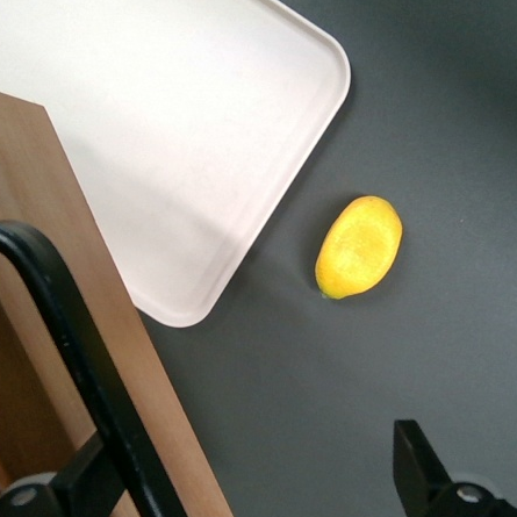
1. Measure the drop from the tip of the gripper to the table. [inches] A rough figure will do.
The drop is 9 in.
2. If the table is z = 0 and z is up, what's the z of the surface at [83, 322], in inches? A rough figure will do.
Its height is 10 in.
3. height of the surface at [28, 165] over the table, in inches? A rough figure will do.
It's 7 in up.
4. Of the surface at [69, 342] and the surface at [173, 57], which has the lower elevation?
It's the surface at [173, 57].
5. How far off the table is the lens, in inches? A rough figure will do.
The camera is at 15 in.
